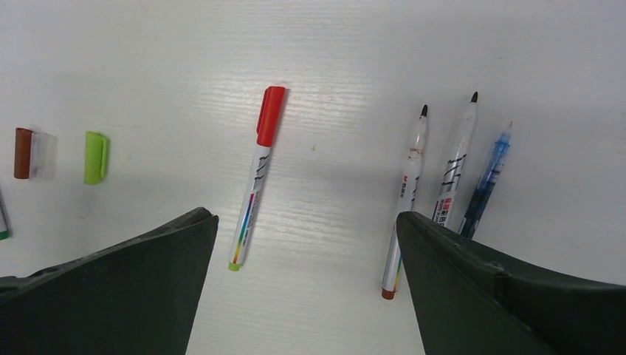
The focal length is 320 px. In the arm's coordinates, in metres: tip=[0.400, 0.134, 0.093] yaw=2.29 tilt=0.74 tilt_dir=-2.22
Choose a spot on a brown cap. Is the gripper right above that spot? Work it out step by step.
Brown cap: pixel (22, 133)
Spot straight below the gripper: (326, 184)
Error right in the picture ≈ -0.245 m
Error up in the picture ≈ 0.033 m
Picture right, in the arm's axes = (cos(yaw), sin(yaw)) = (cos(2.29), sin(2.29)) = (-0.659, 0.752)
Picture up, in the arm's axes = (-sin(yaw), cos(yaw)) = (-0.752, -0.659)
Move = error right × picture right + error up × picture up = -0.245 × (-0.659, 0.752) + 0.033 × (-0.752, -0.659) = (0.137, -0.206) m
Goal = tip + move = (0.400, 0.134) + (0.137, -0.206) = (0.537, -0.072) m
Distance to move = √(0.137² + (-0.206)²) = 0.247 m
Lined up (within 0.02 m)? 0.247 ≥ 0.02, so no
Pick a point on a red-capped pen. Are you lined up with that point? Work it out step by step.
Red-capped pen: pixel (274, 92)
Spot straight below the gripper: (326, 184)
Error right in the picture ≈ -0.034 m
Error up in the picture ≈ 0.063 m
Picture right, in the arm's axes = (cos(yaw), sin(yaw)) = (cos(2.29), sin(2.29)) = (-0.659, 0.752)
Picture up, in the arm's axes = (-sin(yaw), cos(yaw)) = (-0.752, -0.659)
Move = error right × picture right + error up × picture up = -0.034 × (-0.659, 0.752) + 0.063 × (-0.752, -0.659) = (-0.025, -0.067) m
Goal = tip + move = (0.400, 0.134) + (-0.025, -0.067) = (0.375, 0.067) m
Distance to move = √((-0.025)² + (-0.067)²) = 0.072 m
Lined up (within 0.02 m)? 0.072 ≥ 0.02, so no
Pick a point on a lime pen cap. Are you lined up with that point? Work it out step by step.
Lime pen cap: pixel (97, 142)
Spot straight below the gripper: (326, 184)
Error right in the picture ≈ -0.178 m
Error up in the picture ≈ 0.027 m
Picture right, in the arm's axes = (cos(yaw), sin(yaw)) = (cos(2.29), sin(2.29)) = (-0.659, 0.752)
Picture up, in the arm's axes = (-sin(yaw), cos(yaw)) = (-0.752, -0.659)
Move = error right × picture right + error up × picture up = -0.178 × (-0.659, 0.752) + 0.027 × (-0.752, -0.659) = (0.097, -0.152) m
Goal = tip + move = (0.400, 0.134) + (0.097, -0.152) = (0.497, -0.018) m
Distance to move = √(0.097² + (-0.152)²) = 0.180 m
Lined up (within 0.02 m)? 0.180 ≥ 0.02, so no
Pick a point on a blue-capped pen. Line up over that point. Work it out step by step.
Blue-capped pen: pixel (483, 190)
Spot straight below the gripper: (326, 184)
Error right in the picture ≈ 0.103 m
Error up in the picture ≈ 0.002 m
Picture right, in the arm's axes = (cos(yaw), sin(yaw)) = (cos(2.29), sin(2.29)) = (-0.659, 0.752)
Picture up, in the arm's axes = (-sin(yaw), cos(yaw)) = (-0.752, -0.659)
Move = error right × picture right + error up × picture up = 0.103 × (-0.659, 0.752) + 0.002 × (-0.752, -0.659) = (-0.069, 0.076) m
Goal = tip + move = (0.400, 0.134) + (-0.069, 0.076) = (0.331, 0.210) m
Distance to move = √((-0.069)² + 0.076²) = 0.103 m
Lined up already (within 0.02 m)? 0.103 ≥ 0.02, so no
